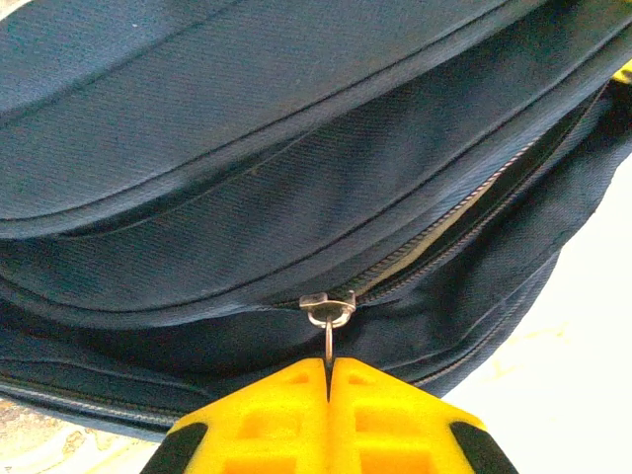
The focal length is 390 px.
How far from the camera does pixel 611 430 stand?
239 mm

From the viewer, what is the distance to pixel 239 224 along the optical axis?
0.118 m

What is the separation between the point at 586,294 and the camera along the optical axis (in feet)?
0.795

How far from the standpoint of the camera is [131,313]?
0.396ft

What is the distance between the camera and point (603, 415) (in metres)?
0.238

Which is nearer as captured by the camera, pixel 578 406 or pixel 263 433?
pixel 263 433

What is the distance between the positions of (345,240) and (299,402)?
0.051m

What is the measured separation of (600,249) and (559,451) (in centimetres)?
12.8

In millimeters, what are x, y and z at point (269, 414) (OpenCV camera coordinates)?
(-10, 33, 71)

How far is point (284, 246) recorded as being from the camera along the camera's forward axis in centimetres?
11.6

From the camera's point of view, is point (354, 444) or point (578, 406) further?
point (578, 406)

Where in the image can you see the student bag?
(296,148)

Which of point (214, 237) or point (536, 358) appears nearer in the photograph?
point (214, 237)

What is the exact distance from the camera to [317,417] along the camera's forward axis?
0.065m

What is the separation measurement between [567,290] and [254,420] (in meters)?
0.235

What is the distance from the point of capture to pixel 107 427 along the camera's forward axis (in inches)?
5.36

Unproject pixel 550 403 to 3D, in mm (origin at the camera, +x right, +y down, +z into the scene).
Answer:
(136, 98, 227)
